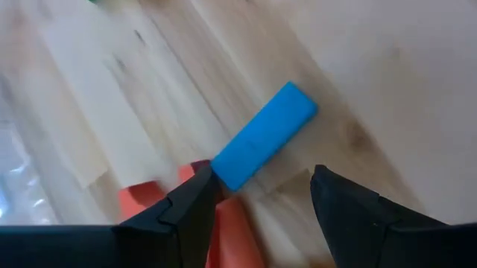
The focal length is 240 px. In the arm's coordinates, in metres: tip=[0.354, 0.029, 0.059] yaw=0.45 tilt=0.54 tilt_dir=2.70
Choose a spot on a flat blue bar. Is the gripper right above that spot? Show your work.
Flat blue bar: at (265, 135)
Where the gripper would land: (285, 170)
Offset right in the image ~ -0.008 m
Offset up in the image ~ 0.022 m
Image right, in the arm's axes = (cos(yaw), sin(yaw)) = (cos(0.45), sin(0.45)) = (0.900, 0.435)
Image up, in the arm's axes = (-sin(yaw), cos(yaw)) = (-0.435, 0.900)
Move = offset right * image right + offset up * image up = -0.008 * (0.900, 0.435) + 0.022 * (-0.435, 0.900) = (-0.017, 0.016) m
Goal = tip + move = (0.354, 0.029) + (-0.017, 0.016) = (0.337, 0.045) m
Length of the move = sqrt((-0.017)**2 + 0.016**2) = 0.023 m
Lined up (within 0.02 m)? 0.023 >= 0.02, so no
